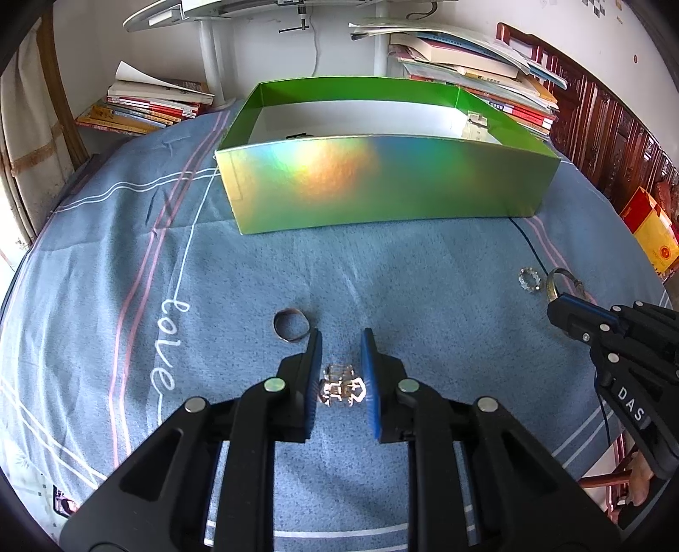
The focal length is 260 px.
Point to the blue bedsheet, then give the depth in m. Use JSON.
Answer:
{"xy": [425, 272], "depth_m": 0.173}

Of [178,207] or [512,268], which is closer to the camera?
[512,268]

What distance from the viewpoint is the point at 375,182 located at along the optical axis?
16.7cm

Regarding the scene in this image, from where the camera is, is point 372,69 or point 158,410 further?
point 372,69

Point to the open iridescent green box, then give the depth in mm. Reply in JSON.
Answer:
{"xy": [382, 187], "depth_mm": 171}

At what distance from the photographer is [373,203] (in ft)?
0.596

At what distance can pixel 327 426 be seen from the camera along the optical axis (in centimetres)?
11.3

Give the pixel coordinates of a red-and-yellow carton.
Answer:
[649,229]

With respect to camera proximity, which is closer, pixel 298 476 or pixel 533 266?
pixel 298 476

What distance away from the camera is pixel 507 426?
0.053m

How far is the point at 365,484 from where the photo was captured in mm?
94

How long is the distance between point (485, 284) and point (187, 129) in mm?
477

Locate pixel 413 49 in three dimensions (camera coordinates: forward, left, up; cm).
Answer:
(30.0, -12.1, 35.7)

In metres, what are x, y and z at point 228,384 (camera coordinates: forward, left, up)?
(0.125, 0.061, -0.063)

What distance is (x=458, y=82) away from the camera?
29.6cm

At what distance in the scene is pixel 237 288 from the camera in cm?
16.4

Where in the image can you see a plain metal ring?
(291, 325)

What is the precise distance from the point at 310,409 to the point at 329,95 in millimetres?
335

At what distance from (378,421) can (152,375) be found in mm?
139

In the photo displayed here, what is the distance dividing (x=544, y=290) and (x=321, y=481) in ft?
0.668

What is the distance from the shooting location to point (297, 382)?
0.271 ft
